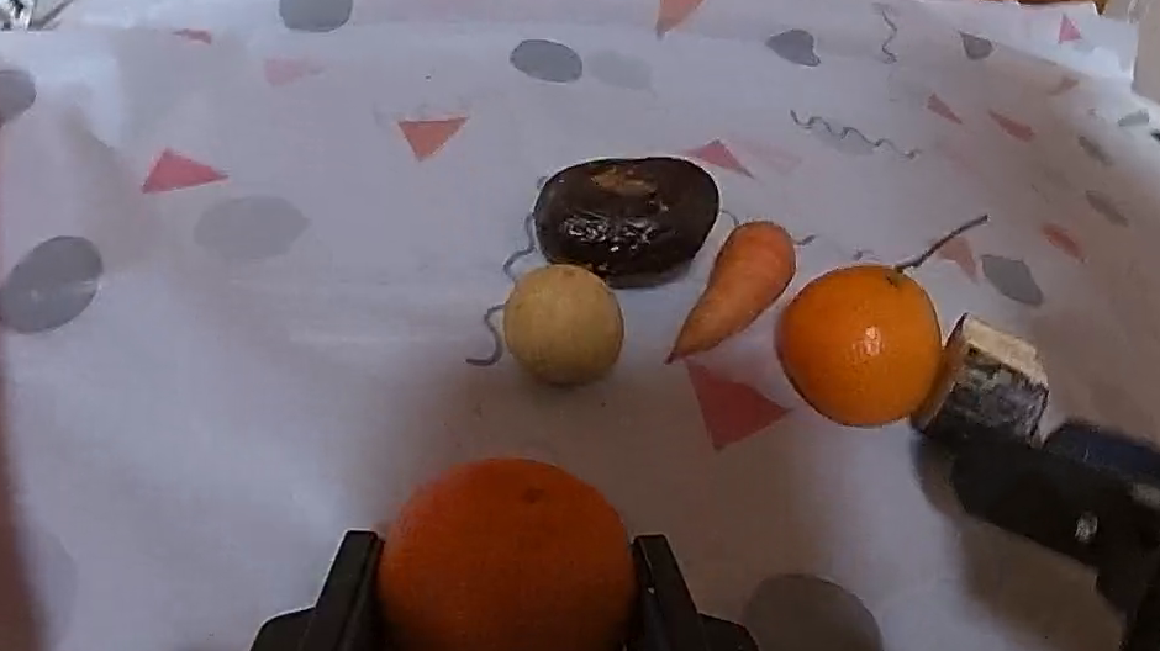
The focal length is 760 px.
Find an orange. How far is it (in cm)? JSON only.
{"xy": [505, 582], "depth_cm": 9.6}
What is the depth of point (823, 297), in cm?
16.2
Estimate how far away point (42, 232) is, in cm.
17.3
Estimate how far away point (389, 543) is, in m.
0.107
